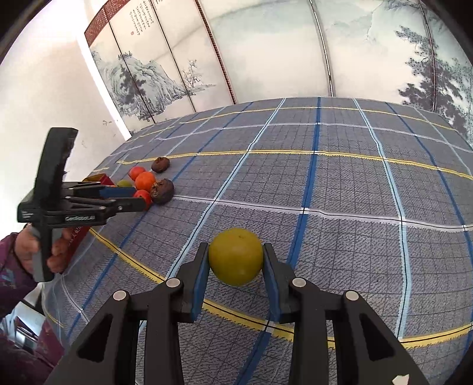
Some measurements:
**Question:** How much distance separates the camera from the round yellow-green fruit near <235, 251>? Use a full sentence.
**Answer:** The range from the camera to the round yellow-green fruit near <235, 251> is 4 in.

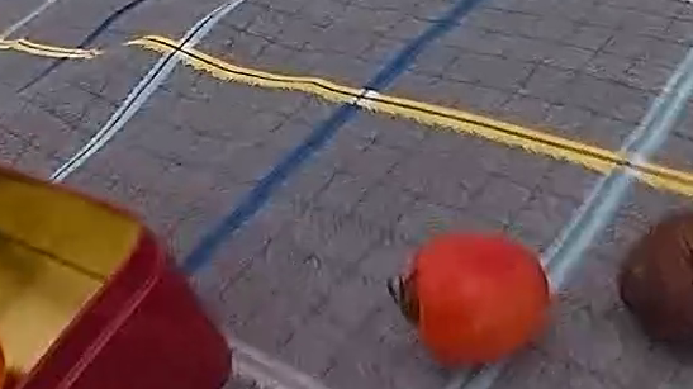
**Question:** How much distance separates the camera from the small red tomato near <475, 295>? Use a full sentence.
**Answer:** The range from the camera to the small red tomato near <475, 295> is 7 in.

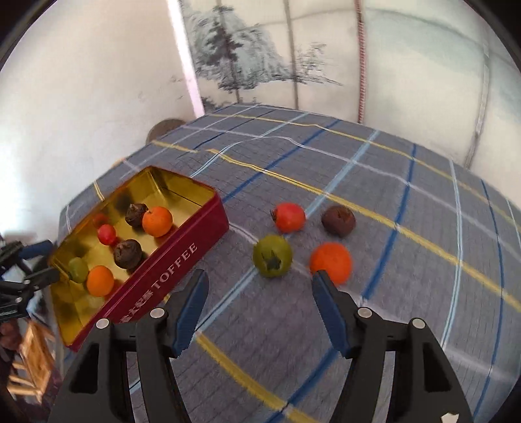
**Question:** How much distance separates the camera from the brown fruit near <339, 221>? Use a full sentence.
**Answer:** The range from the camera to the brown fruit near <339, 221> is 8 in.

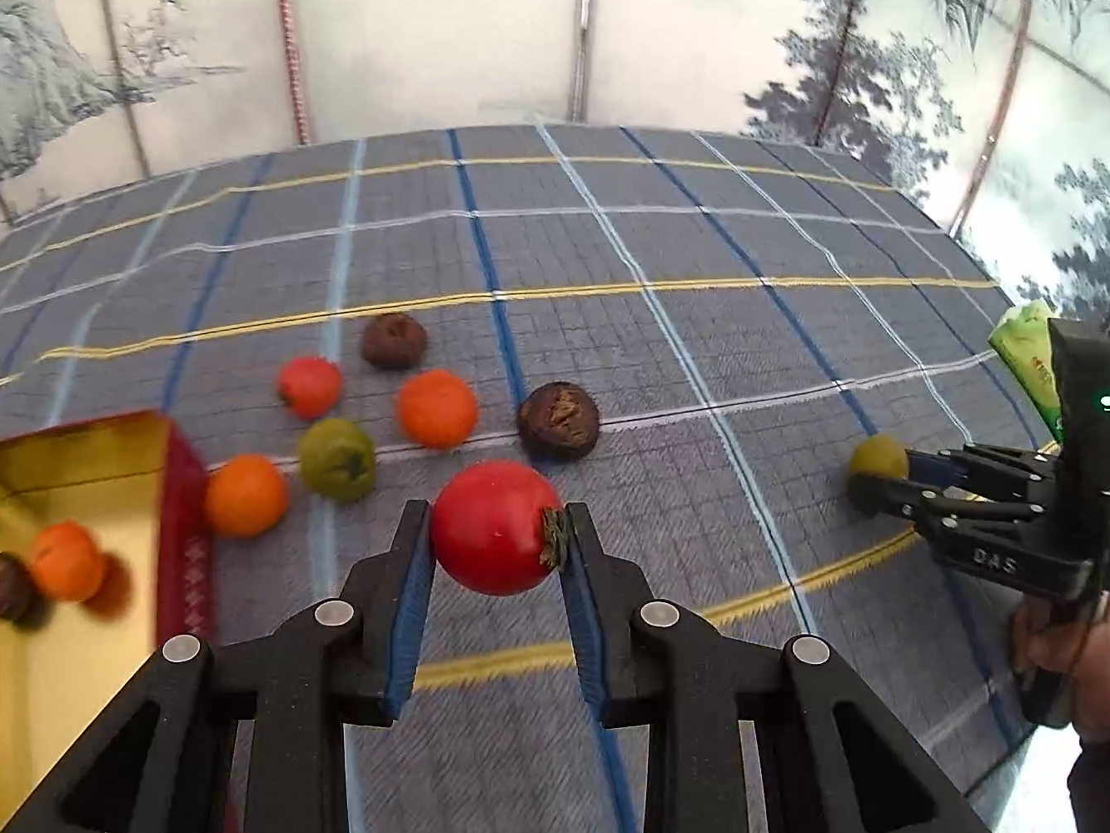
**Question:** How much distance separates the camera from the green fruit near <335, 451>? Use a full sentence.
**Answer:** The range from the camera to the green fruit near <335, 451> is 8 in.

